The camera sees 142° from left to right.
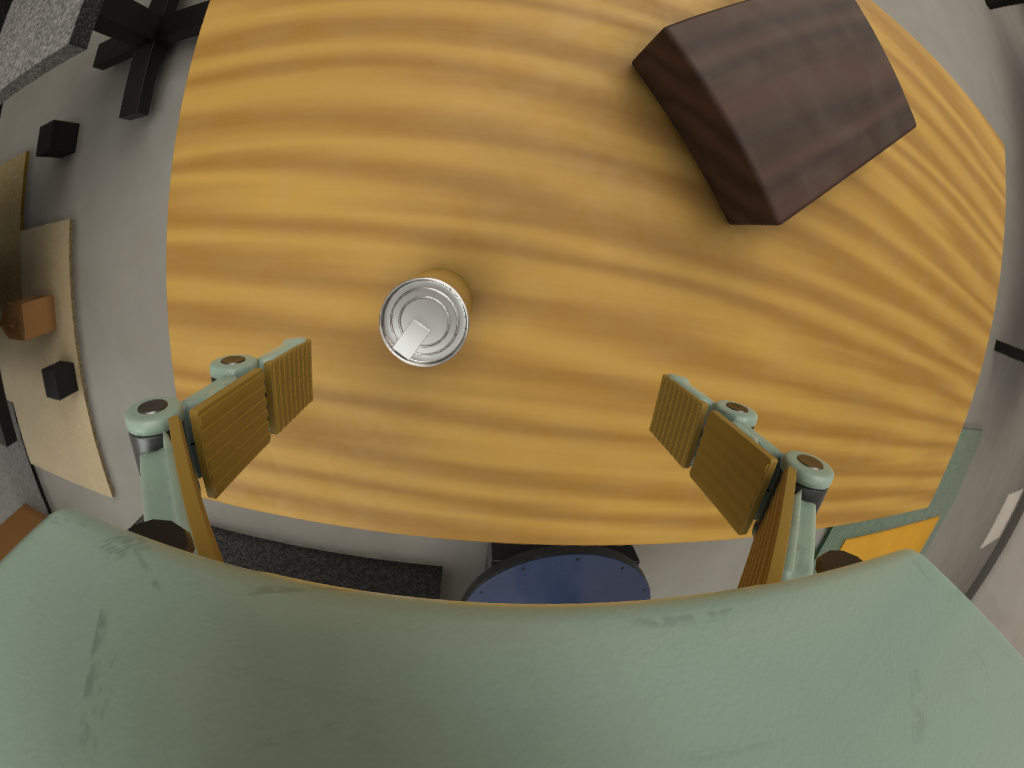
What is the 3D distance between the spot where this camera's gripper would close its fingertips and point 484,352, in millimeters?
167

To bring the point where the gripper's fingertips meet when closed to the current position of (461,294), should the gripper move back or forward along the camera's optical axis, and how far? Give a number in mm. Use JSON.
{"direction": "forward", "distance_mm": 65}

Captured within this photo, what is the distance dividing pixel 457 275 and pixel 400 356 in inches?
4.07

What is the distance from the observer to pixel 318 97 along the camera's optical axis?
27.4cm

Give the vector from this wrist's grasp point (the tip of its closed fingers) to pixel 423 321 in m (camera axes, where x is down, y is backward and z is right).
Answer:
(-0.041, -0.056, -0.044)

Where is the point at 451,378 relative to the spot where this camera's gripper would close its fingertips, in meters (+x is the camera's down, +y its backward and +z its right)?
(-0.006, -0.170, -0.043)

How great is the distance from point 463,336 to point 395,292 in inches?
2.04

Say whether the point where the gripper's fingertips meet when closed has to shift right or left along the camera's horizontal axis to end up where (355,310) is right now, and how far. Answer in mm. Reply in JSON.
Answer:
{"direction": "left", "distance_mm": 126}

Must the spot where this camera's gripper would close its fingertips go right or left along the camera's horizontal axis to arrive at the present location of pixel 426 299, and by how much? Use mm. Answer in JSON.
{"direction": "left", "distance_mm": 41}

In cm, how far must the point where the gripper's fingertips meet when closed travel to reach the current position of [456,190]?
20.2

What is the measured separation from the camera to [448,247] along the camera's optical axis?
33.1cm

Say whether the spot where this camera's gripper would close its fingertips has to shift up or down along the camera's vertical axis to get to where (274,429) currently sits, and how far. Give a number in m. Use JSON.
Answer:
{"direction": "down", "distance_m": 0.018}

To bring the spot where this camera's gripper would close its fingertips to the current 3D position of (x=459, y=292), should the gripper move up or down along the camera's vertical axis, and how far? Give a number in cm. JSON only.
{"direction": "up", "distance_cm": 6.0}

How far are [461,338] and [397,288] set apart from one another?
5.2 cm

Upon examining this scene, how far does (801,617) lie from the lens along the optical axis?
0.028m

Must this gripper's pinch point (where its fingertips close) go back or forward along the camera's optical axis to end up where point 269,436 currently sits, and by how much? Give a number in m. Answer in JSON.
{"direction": "back", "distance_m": 0.053}

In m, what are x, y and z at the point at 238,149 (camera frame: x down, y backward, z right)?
(-0.217, -0.281, -0.253)

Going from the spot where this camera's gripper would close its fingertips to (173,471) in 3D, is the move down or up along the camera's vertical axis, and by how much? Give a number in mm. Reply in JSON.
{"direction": "down", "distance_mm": 19}

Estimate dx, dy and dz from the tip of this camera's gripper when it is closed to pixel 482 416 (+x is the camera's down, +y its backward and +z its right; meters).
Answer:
(0.029, -0.185, -0.015)

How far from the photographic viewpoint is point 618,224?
0.334m
